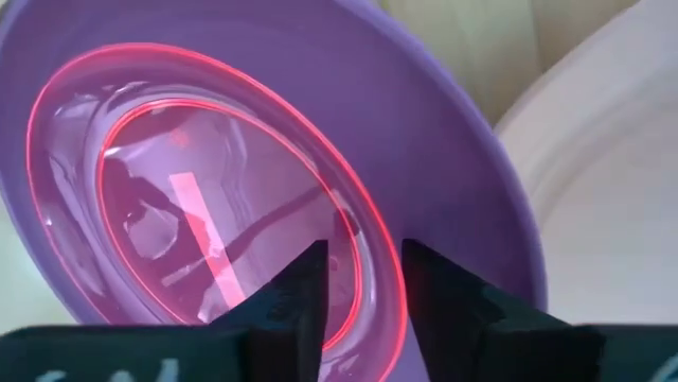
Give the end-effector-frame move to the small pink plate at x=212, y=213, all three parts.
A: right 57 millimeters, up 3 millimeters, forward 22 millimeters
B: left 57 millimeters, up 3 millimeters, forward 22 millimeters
B
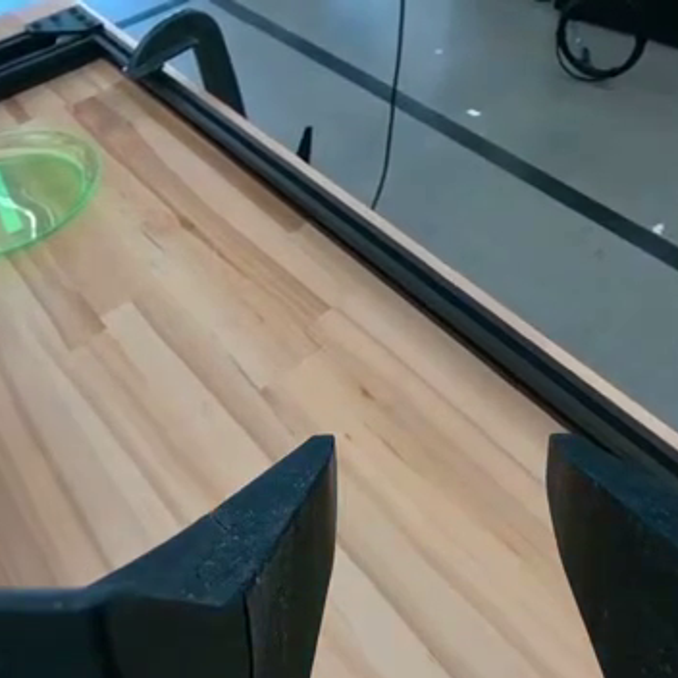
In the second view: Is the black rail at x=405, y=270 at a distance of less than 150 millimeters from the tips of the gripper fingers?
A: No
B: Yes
A
